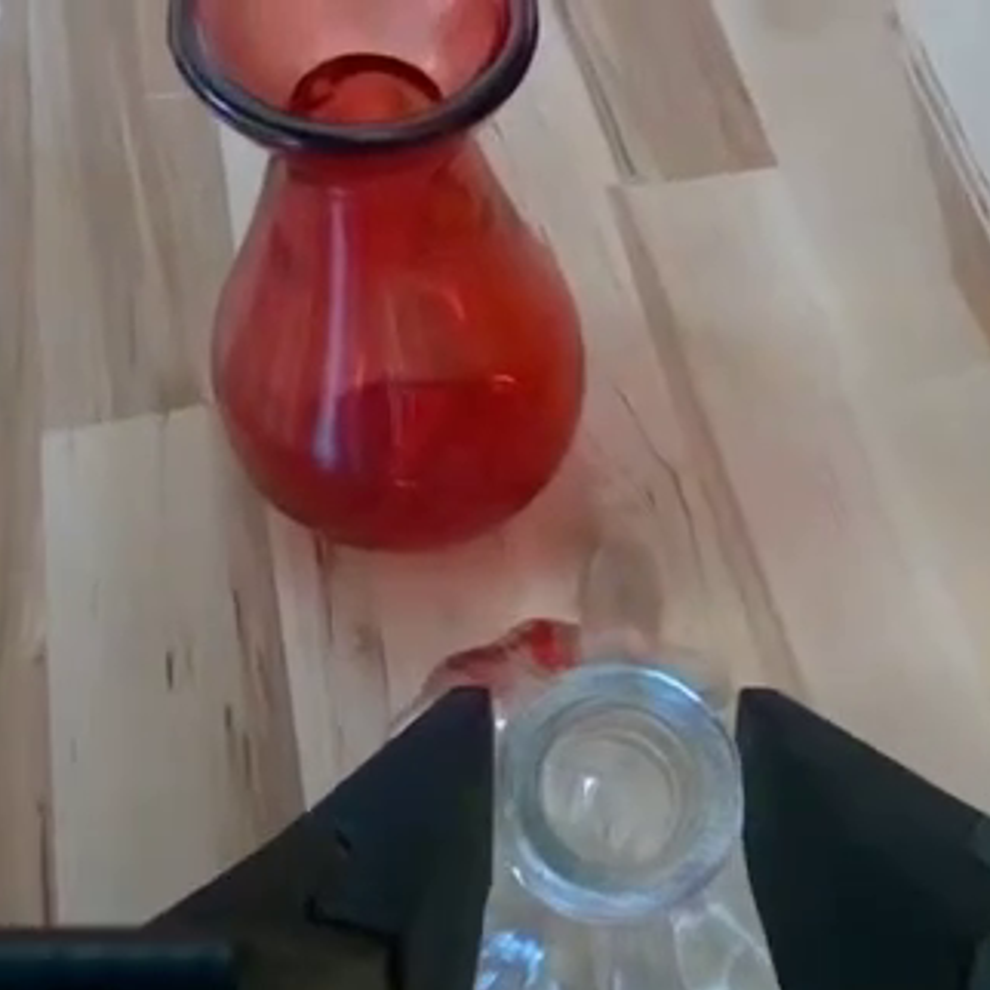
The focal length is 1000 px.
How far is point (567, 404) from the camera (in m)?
0.180
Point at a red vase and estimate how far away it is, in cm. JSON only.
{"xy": [398, 324], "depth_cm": 14.6}
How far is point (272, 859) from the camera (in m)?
0.067
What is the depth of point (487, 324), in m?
0.153
